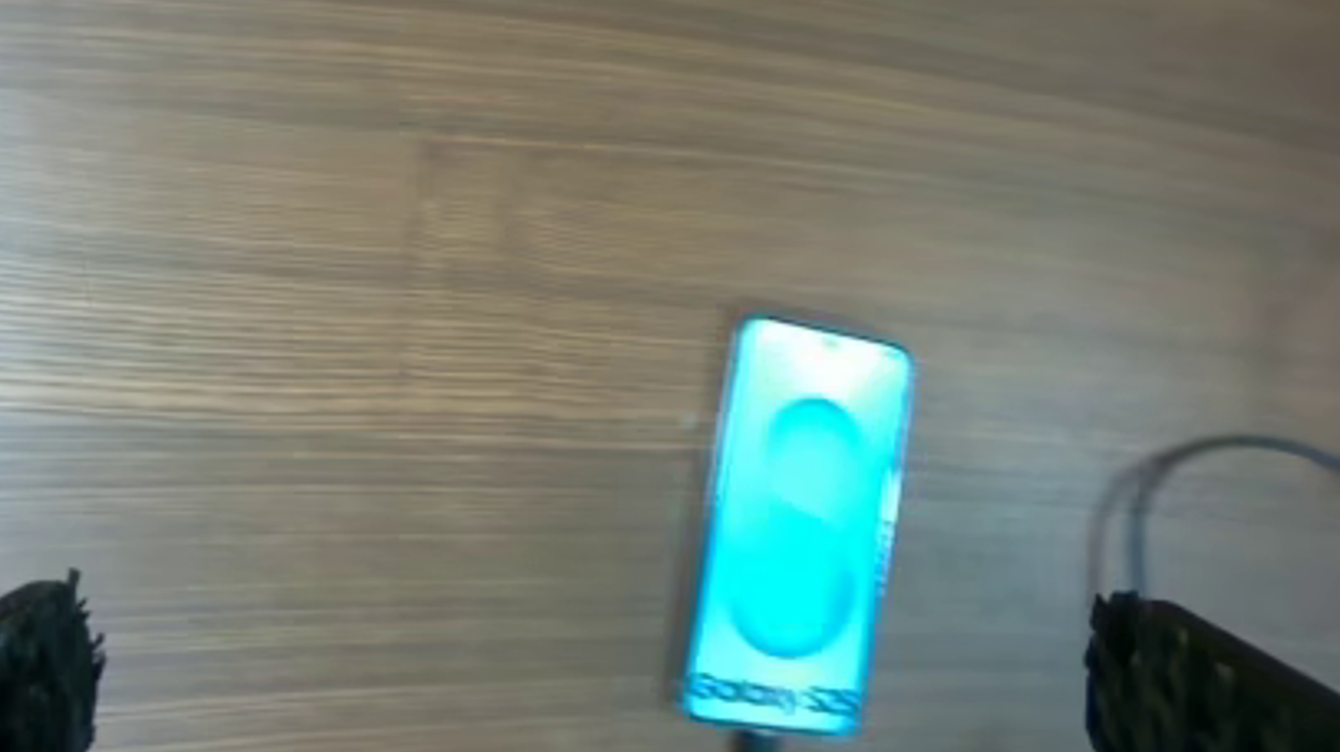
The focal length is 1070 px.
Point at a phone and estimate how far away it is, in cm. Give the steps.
Location: (820, 380)
Edges: (773, 728), (825, 332)
Apparent size = sqrt((825 - 773)^2 + (728 - 332)^2) = 399 px
Physical size: about 14.3 cm
Distance from the camera = focal length * physical size / apparent size = 1070 * 14.3 / 399 = 38.3 cm
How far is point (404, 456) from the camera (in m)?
0.361
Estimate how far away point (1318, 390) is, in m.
0.479
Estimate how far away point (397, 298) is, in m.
0.366
